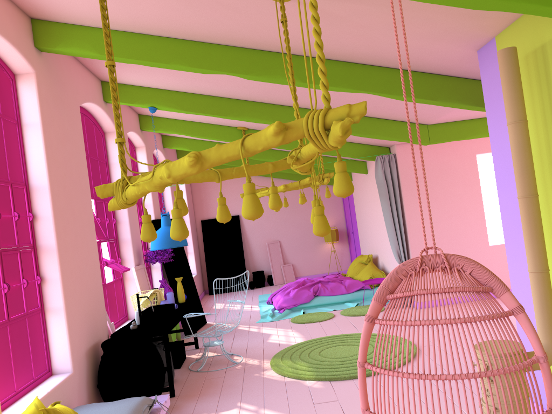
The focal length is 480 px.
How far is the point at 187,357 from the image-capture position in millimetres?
7236

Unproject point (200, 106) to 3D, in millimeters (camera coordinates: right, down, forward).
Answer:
(-1059, -1483, 6686)

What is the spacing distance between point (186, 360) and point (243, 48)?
15.1 ft

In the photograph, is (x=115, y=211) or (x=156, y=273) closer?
(x=115, y=211)

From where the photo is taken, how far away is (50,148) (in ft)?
15.4

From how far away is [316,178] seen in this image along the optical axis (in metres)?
7.68

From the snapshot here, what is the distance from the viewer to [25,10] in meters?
4.44

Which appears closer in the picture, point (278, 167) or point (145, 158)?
point (278, 167)

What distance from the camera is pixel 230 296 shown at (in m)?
13.1

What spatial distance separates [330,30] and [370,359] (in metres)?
3.85

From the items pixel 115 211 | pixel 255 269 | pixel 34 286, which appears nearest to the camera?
pixel 34 286

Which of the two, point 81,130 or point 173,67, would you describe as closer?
point 173,67

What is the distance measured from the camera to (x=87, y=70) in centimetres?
613

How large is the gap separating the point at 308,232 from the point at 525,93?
1110 centimetres

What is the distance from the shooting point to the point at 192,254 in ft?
43.5

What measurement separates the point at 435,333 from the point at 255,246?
8.20m

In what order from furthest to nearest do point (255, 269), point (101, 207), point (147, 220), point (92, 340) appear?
point (255, 269), point (101, 207), point (92, 340), point (147, 220)

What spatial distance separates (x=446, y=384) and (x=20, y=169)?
15.2 feet

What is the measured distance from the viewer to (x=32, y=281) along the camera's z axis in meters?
4.34

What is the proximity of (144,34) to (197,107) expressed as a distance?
6.73 feet

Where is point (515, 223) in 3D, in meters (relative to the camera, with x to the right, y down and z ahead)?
(1.92, 0.09, 3.84)

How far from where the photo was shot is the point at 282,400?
196 inches

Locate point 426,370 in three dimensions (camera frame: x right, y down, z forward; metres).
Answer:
(1.67, 1.75, 5.31)
